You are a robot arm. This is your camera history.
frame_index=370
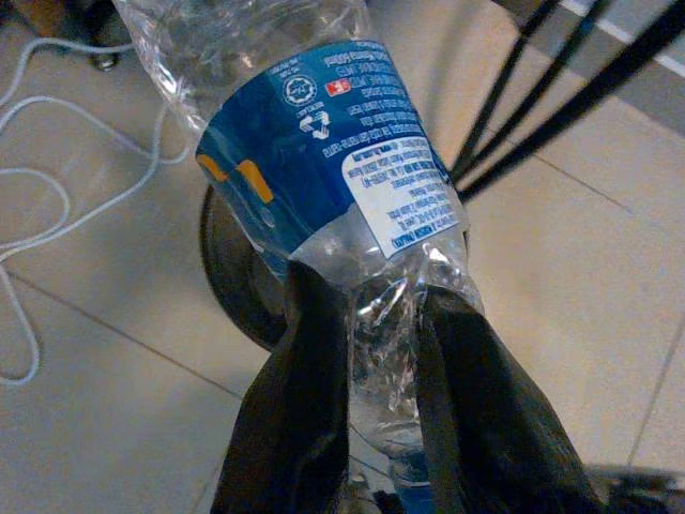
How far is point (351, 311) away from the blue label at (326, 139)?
4.0 cm

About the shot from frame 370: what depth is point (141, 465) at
60.0 cm

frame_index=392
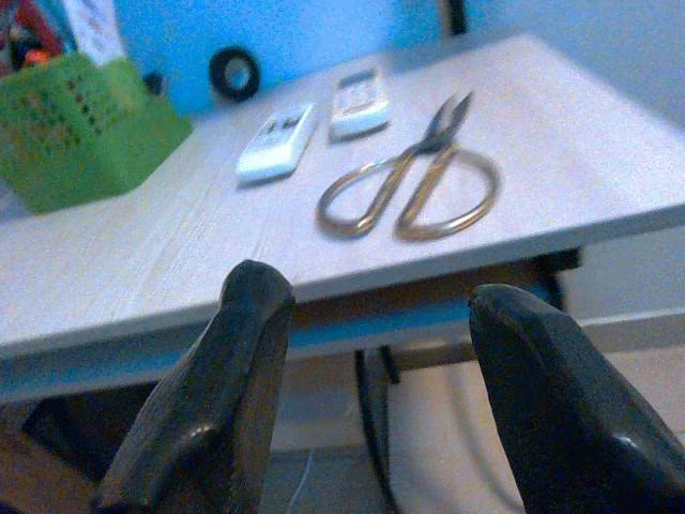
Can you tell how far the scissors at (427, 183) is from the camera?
25.5 cm

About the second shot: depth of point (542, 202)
21.7 cm

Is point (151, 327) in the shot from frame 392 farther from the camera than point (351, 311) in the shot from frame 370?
yes

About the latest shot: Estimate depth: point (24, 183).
44.0 cm

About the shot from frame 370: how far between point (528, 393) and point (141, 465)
67.3 cm

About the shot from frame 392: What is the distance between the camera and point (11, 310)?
30.3 cm

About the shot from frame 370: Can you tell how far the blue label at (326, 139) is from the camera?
10.1 cm

